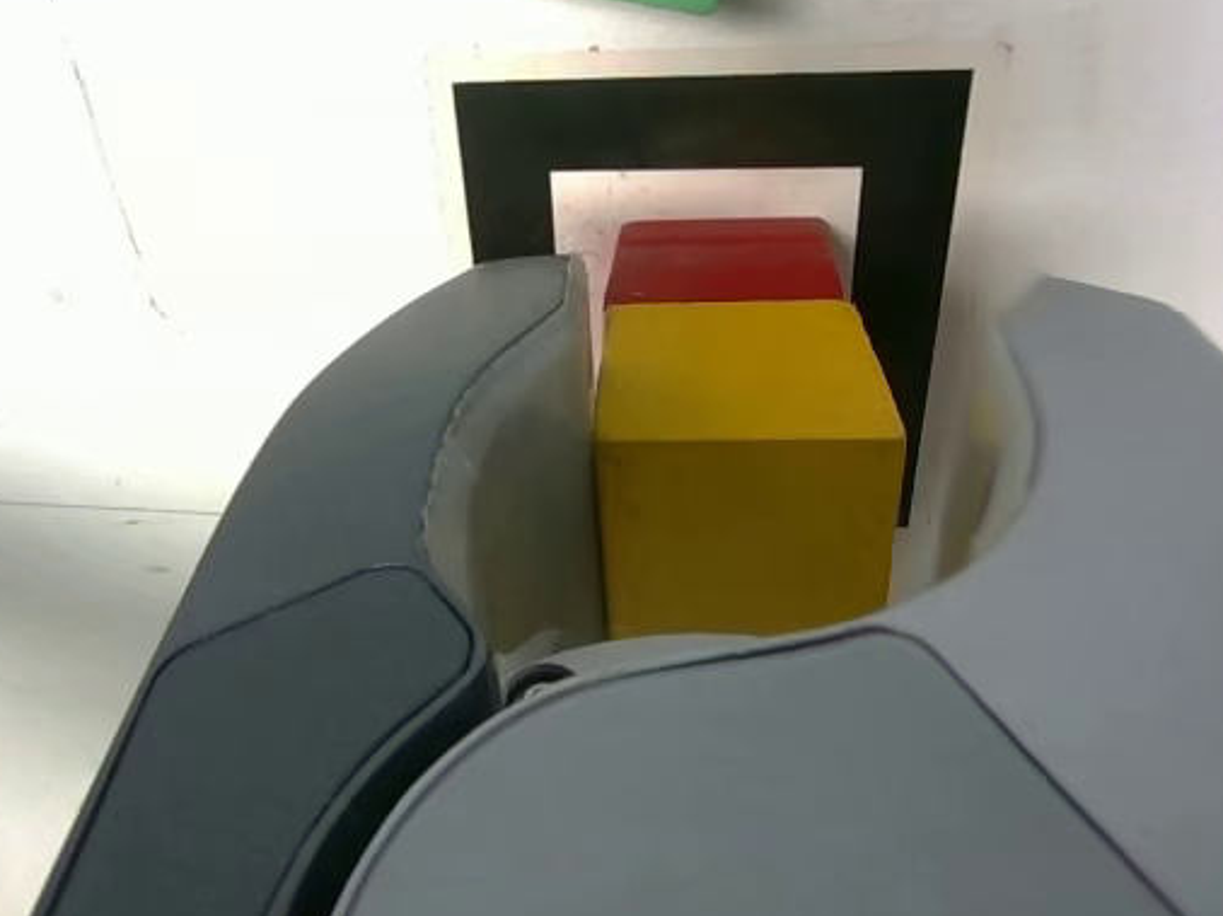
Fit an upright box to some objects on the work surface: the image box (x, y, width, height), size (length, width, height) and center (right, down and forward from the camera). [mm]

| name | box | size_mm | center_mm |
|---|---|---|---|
| red block | [604, 218, 240, 89] | [39, 4, 36] | [21, -39, 173] |

